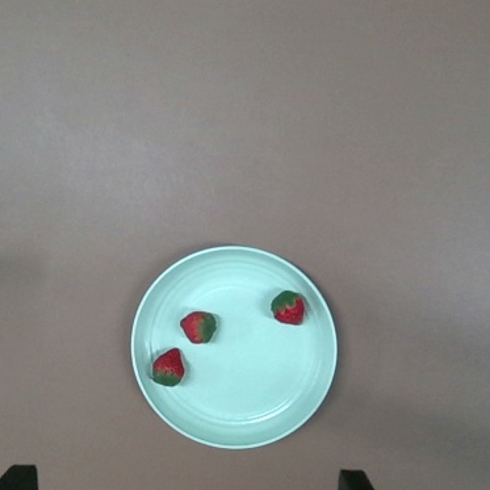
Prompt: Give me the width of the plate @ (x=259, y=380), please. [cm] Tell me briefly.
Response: Side to side, the width of the plate @ (x=259, y=380) is about 20cm.

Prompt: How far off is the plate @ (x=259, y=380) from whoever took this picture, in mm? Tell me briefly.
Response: The plate @ (x=259, y=380) appears at a camera distance of 515mm.

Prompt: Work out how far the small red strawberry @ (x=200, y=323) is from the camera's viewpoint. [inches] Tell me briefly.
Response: The estimated depth of the small red strawberry @ (x=200, y=323) from the camera is 19in.

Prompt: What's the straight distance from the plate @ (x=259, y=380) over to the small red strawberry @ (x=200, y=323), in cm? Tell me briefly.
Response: The distance from the plate @ (x=259, y=380) to the small red strawberry @ (x=200, y=323) is 9cm.

